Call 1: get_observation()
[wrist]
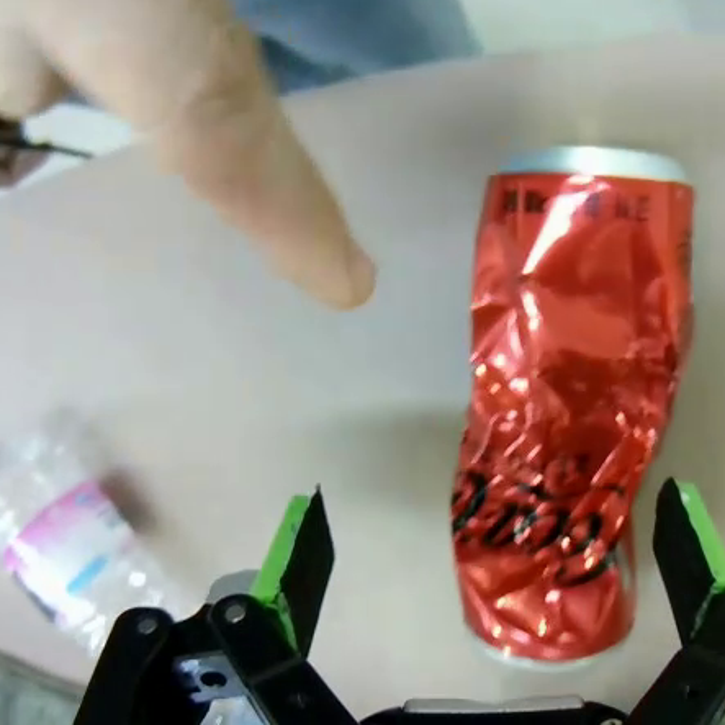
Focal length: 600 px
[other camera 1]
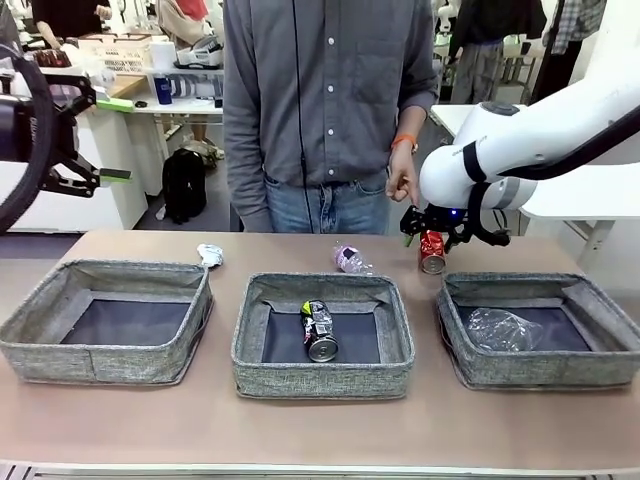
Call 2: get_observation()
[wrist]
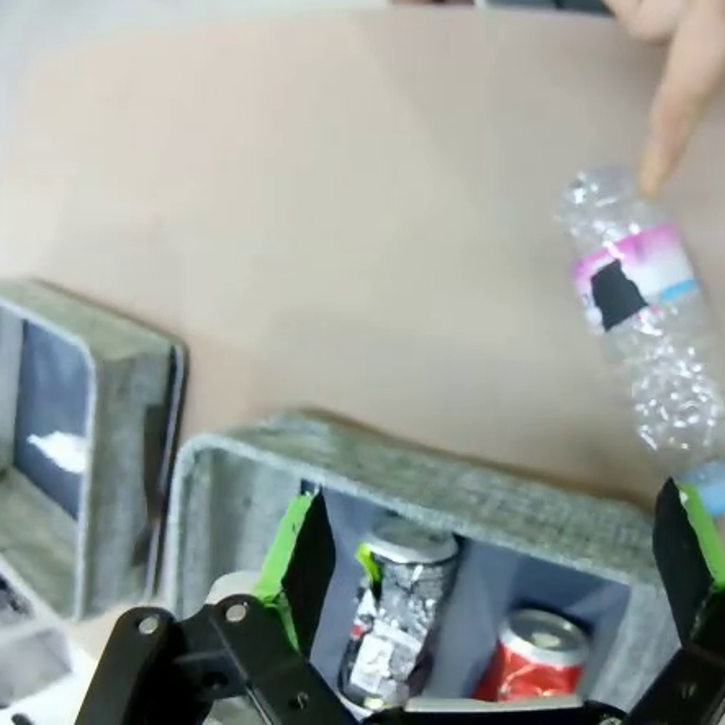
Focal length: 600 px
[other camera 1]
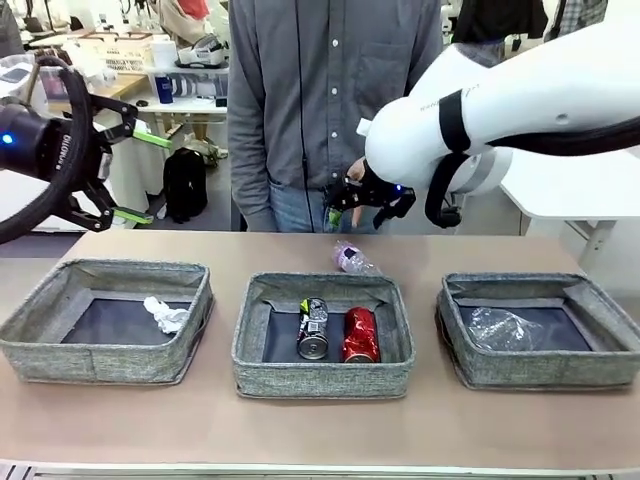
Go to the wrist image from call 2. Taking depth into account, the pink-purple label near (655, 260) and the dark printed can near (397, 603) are 22 centimetres apart.
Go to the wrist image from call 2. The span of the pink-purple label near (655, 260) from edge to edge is 3 centimetres.
